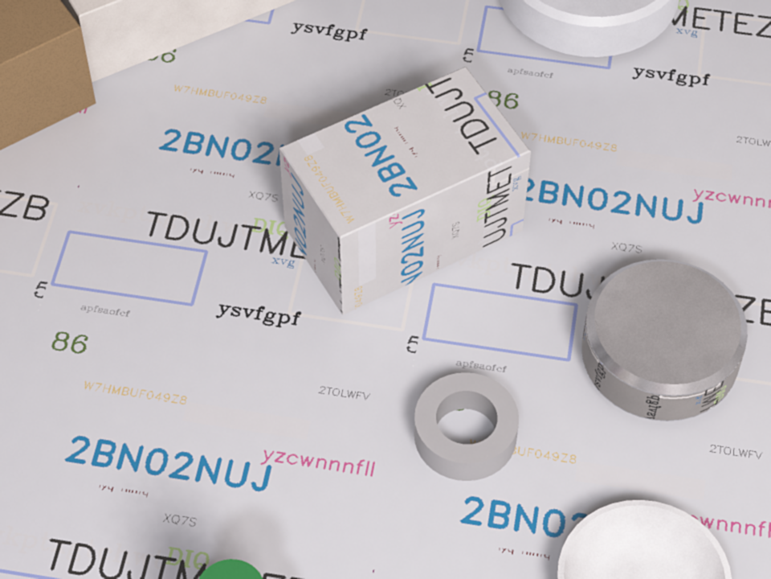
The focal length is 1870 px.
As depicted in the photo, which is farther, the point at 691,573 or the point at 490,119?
the point at 490,119

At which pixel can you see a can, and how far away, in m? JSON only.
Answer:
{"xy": [663, 339], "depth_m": 0.980}

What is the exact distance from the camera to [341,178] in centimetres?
98.8

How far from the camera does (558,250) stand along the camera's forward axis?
3.457ft

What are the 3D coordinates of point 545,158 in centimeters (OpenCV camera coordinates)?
(9.3, -7.6, 109.0)

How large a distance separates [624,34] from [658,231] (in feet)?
0.43

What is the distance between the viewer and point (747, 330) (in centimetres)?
98.8

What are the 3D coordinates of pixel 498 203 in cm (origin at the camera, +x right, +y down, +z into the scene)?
(6.2, -4.7, 102.3)

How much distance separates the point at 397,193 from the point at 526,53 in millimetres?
194

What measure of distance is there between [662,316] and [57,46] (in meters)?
0.37

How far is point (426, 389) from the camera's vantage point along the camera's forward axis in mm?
981

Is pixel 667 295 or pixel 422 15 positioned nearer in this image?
pixel 667 295

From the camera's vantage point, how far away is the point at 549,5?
1.11 meters

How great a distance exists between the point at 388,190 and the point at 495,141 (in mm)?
66

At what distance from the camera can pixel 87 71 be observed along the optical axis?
1.09 metres

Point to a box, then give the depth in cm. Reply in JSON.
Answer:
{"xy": [404, 189], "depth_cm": 98.4}

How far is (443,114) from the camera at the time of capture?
1012mm

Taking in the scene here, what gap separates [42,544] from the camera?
3.124ft

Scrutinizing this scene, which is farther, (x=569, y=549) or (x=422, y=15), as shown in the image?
(x=422, y=15)
